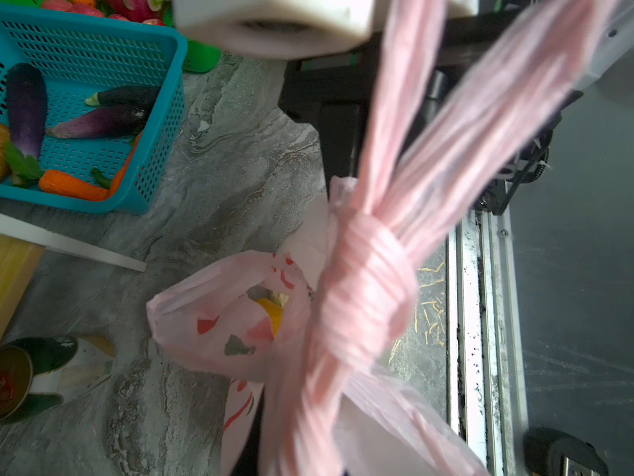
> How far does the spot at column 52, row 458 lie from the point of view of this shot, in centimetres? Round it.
It's about 29 centimetres away.
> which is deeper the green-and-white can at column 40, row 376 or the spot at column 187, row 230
The spot at column 187, row 230 is the farther one.
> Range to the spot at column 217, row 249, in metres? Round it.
I'd say 0.37 metres.
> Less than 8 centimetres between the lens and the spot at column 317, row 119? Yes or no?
No.
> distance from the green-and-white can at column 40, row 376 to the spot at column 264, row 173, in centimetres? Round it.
Around 32 centimetres, point to point.
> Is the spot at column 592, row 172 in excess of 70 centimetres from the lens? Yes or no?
No.
